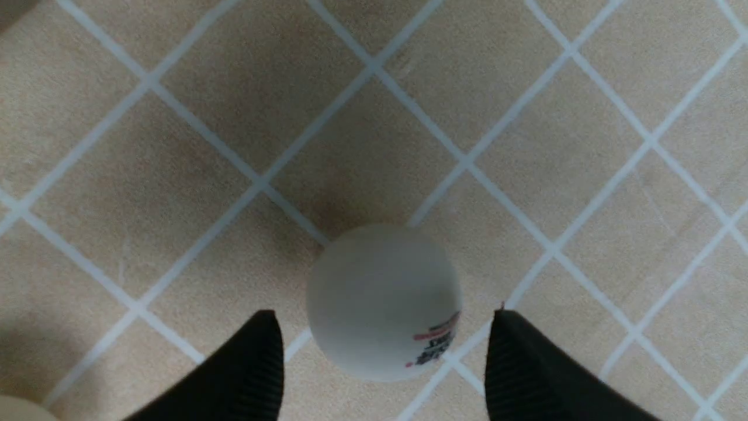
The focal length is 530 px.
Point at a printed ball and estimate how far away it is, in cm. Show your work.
Pixel: (383, 288)
Edge pixels: (384, 224), (384, 381)
Apparent size = 381 - 224 = 157 px
Physical size ≈ 3.7 cm
Distance from the camera = focal length * physical size / apparent size = 530 * 3.7 / 157 = 12.5 cm
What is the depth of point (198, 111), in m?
0.14
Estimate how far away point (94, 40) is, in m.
0.14
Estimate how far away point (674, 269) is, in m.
0.17
